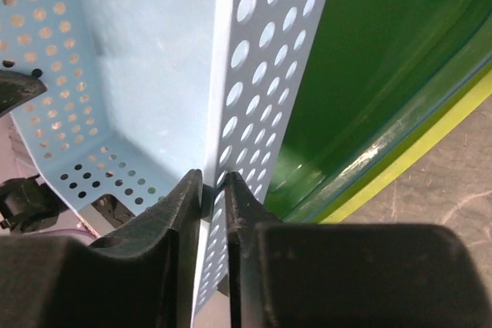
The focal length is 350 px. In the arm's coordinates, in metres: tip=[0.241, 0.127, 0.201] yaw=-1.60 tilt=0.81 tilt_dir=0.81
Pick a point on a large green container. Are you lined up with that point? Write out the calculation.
Large green container: at (433, 5)
Where the gripper would land if it went straight down: (257, 153)
Offset right in the picture ≈ 0.039 m
Offset up in the picture ≈ 0.069 m
Picture right, in the arm's axes = (cos(yaw), sin(yaw)) = (cos(-1.60), sin(-1.60)) = (-0.029, -1.000)
Picture up, in the arm's axes = (-sin(yaw), cos(yaw)) = (1.000, -0.029)
Move = offset right * picture right + offset up * picture up = 0.039 * (-0.029, -1.000) + 0.069 * (1.000, -0.029) = (0.068, -0.041) m
New position = tip + move = (0.241, 0.127) + (0.068, -0.041) = (0.309, 0.086) m
Length of the move = sqrt(0.068^2 + (-0.041)^2) = 0.079 m
Lined up (within 0.02 m)? 0.079 >= 0.02, so no
